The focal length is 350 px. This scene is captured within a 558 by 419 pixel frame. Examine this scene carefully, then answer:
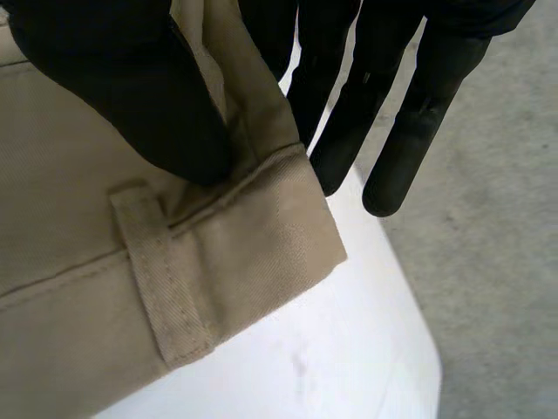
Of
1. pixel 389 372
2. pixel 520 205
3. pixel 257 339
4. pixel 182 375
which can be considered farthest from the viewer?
pixel 520 205

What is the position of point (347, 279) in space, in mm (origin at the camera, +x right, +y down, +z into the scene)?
(86, 88, 413)

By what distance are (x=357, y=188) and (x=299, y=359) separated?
1.181ft

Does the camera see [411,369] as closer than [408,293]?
Yes

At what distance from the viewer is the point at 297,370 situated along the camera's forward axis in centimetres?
27.6

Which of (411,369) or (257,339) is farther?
(411,369)

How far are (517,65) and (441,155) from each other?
15.6 centimetres

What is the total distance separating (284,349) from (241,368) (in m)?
0.051

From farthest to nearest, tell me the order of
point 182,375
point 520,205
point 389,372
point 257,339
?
point 520,205 → point 389,372 → point 257,339 → point 182,375

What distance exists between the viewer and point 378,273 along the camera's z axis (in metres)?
0.512

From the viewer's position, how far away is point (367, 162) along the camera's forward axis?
61.0 centimetres

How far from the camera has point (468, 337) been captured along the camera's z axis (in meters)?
0.583

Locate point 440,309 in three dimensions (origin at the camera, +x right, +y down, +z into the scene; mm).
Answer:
(288, 180, 596)

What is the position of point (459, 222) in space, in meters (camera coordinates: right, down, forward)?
(0.299, 0.025, 0.556)

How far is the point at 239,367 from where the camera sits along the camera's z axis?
229 mm

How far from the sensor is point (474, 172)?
53.2cm

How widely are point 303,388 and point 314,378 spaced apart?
18 millimetres

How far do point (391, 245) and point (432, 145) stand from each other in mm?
187

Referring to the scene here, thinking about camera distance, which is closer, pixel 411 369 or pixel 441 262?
pixel 411 369

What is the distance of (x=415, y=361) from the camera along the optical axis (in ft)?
1.647

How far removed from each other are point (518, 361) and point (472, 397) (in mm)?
108

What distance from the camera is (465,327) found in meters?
0.583

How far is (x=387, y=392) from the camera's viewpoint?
390 mm
